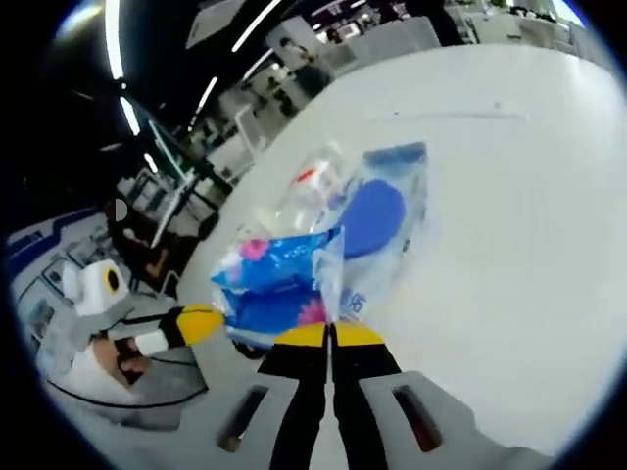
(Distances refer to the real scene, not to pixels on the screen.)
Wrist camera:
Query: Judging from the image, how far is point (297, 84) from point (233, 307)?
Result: 4057 millimetres
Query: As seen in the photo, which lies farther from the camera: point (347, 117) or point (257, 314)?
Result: point (347, 117)
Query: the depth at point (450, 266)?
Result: 153 millimetres
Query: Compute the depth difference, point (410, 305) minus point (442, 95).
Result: -135 millimetres
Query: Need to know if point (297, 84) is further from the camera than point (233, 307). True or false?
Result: true
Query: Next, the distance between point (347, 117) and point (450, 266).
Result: 425 millimetres
